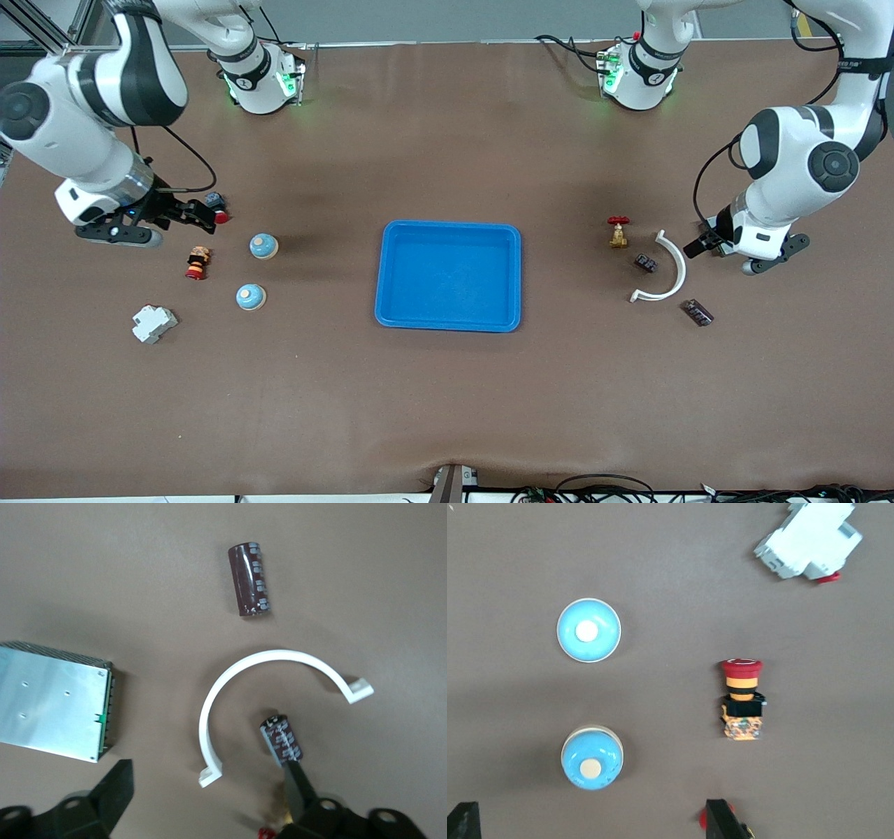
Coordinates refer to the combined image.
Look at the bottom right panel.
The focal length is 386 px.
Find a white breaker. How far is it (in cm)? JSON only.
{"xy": [808, 532], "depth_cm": 33.9}
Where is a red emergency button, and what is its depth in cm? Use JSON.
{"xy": [740, 698], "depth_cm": 36.7}
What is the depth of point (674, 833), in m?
0.414
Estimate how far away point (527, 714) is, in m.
0.404
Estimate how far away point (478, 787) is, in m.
0.414
